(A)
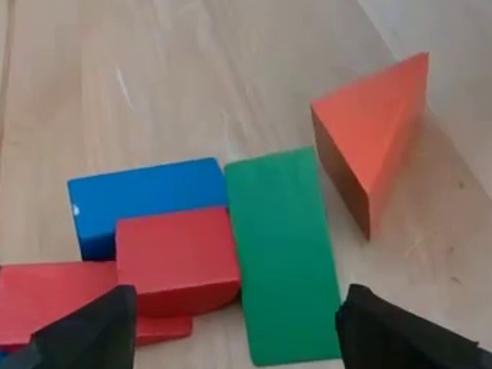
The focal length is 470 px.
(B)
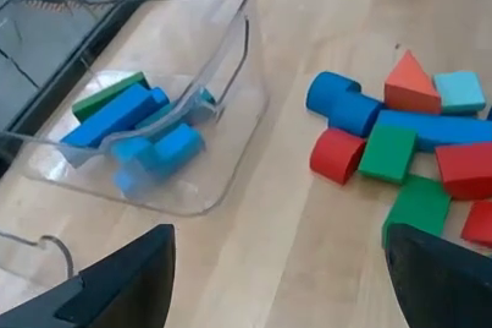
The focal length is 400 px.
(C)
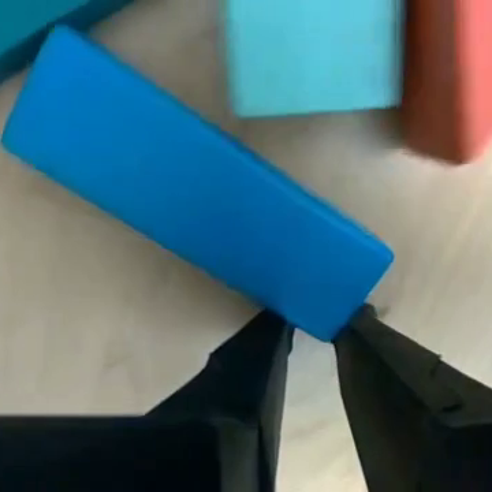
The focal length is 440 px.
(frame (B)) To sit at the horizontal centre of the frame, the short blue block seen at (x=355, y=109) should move left.
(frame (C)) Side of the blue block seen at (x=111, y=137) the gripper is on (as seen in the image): right
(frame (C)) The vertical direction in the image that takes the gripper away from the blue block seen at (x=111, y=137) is down.
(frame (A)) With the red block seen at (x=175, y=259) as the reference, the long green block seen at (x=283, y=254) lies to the right in the picture.
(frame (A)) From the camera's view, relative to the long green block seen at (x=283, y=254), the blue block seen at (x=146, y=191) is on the left.
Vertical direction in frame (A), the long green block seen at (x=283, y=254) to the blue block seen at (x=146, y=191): up.
